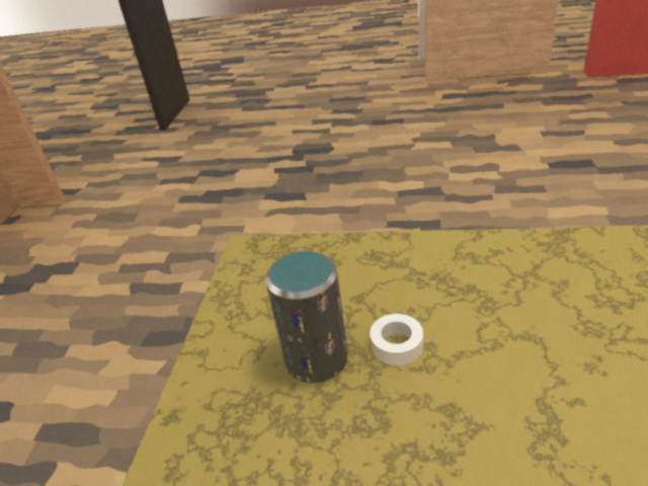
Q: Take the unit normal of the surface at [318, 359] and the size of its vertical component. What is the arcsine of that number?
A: about 0 degrees
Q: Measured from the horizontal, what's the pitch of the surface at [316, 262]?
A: about 0 degrees
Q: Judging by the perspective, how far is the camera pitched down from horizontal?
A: about 36 degrees
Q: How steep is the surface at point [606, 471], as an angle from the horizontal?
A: about 0 degrees
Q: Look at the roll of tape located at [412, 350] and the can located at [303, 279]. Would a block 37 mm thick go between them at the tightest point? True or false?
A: false
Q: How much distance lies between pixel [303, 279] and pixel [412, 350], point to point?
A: about 143 mm
